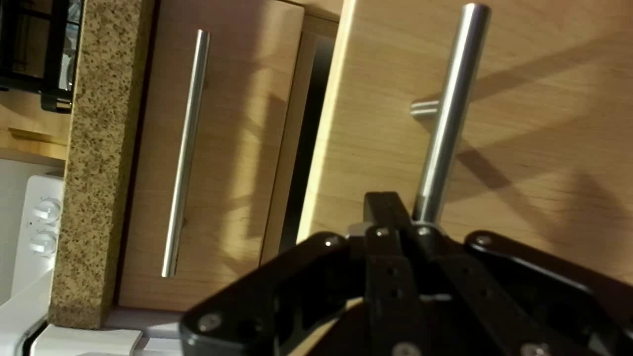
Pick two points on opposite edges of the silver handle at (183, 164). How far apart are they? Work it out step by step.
Real size ~ 20.6 cm
Edge pixels: (167, 277), (204, 31)
Size in pixels = sqrt((204 - 167)**2 + (277 - 31)**2) = 249 px
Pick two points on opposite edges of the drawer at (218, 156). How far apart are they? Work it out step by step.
Real size ~ 12.4 cm
Edge pixels: (137, 143), (276, 166)
Size in pixels = sqrt((276 - 137)**2 + (166 - 143)**2) = 141 px
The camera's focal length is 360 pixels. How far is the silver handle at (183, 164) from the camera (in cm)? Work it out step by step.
Distance from the camera = focal length * real size / size in pixels = 360 * 20.6 / 249 = 29.8 cm
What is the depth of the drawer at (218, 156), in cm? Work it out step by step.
Distance from the camera = focal length * real size / size in pixels = 360 * 12.4 / 141 = 31.7 cm
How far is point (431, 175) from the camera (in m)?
0.15
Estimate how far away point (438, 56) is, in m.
0.18
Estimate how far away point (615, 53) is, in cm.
19.4
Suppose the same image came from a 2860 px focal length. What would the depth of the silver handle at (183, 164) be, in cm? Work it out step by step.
Distance from the camera = focal length * real size / size in pixels = 2860 * 20.6 / 249 = 236.6 cm
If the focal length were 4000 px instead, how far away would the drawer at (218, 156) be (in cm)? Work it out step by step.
Distance from the camera = focal length * real size / size in pixels = 4000 * 12.4 / 141 = 351.8 cm
